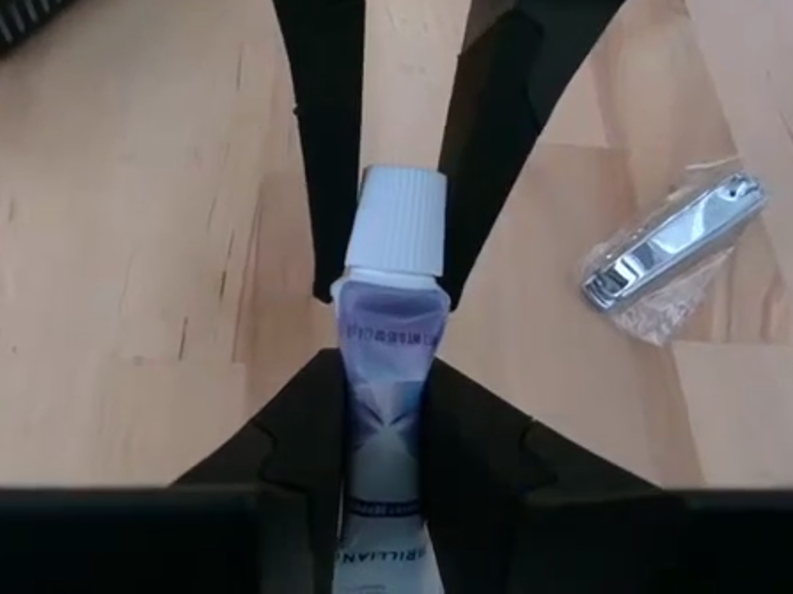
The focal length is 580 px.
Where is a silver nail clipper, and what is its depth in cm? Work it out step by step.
Pixel: (696, 224)
Opposite edges: (651, 215), (693, 263)
Apparent size = √((693 - 651)² + (263 - 215)²) = 64 px
Real size ≈ 2.2 cm
Depth = focal length · real size / apparent size = 580 · 2.2 / 64 = 19.9 cm
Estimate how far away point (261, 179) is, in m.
0.209
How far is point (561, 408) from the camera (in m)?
0.176
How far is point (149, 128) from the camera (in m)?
0.218
